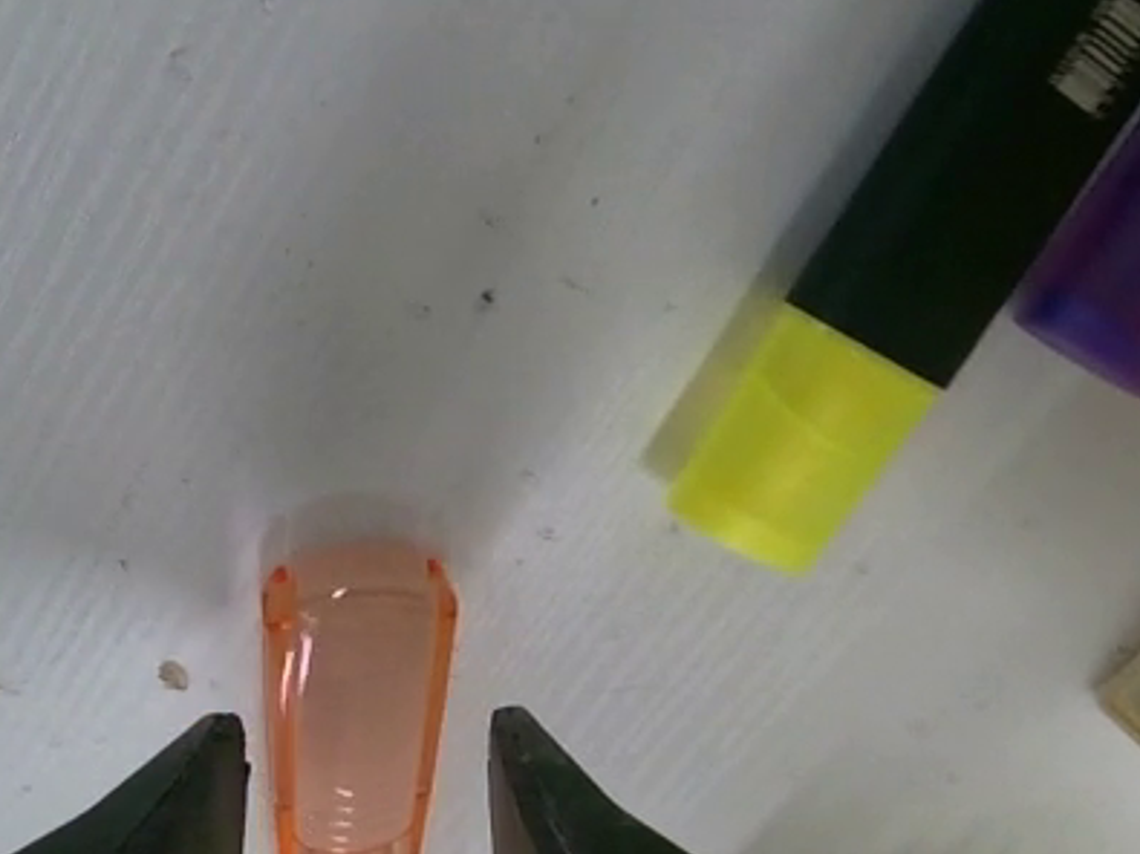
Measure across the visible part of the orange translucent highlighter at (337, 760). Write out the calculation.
Real size ≈ 2.5 cm
Edge pixels: (269, 760), (434, 760)
Size in the image = 434 − 269 = 165 px
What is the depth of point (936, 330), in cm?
14.4
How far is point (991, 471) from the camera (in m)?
0.180
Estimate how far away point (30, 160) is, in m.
0.126
